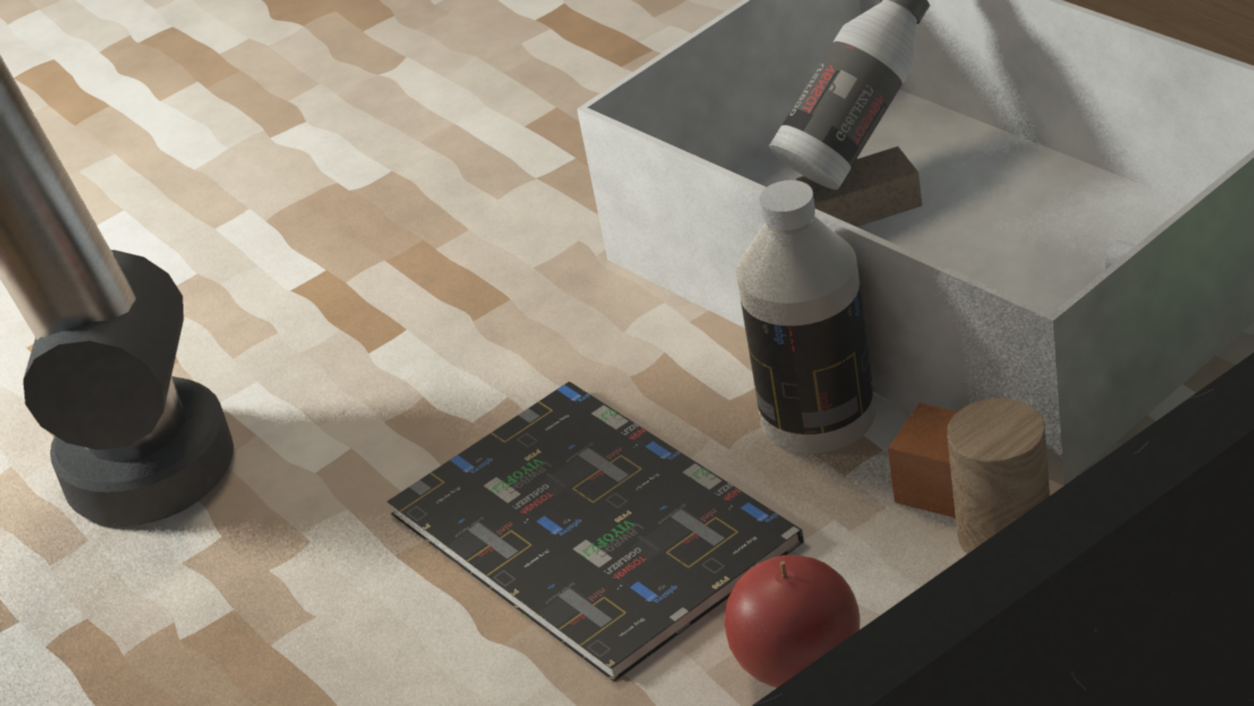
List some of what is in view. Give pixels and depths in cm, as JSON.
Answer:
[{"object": "book", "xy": [594, 528], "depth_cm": 143.6}, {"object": "bottle", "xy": [805, 327], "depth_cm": 141.4}]

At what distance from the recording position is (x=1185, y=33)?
3073 millimetres

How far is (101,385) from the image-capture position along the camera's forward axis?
146.0cm

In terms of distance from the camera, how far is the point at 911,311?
56.47 inches

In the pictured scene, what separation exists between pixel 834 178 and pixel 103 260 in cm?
46.2

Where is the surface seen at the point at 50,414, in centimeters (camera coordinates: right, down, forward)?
(-33.9, 3.6, 147.3)

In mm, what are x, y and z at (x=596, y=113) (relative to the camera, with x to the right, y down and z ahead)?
(-19, -151, 1576)

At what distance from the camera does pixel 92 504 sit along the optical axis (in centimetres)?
151.2

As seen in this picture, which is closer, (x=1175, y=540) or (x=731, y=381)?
(x=1175, y=540)

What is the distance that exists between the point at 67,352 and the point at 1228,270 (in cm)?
67.5

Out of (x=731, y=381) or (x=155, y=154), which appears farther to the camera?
(x=155, y=154)

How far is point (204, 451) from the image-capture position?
151.5cm

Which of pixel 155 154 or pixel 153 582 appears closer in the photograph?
pixel 153 582

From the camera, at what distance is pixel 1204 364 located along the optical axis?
147.9cm

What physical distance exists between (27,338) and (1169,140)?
76.7 cm

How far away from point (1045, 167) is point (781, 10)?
0.206 metres

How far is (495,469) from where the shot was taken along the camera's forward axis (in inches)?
58.67

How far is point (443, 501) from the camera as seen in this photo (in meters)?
1.475
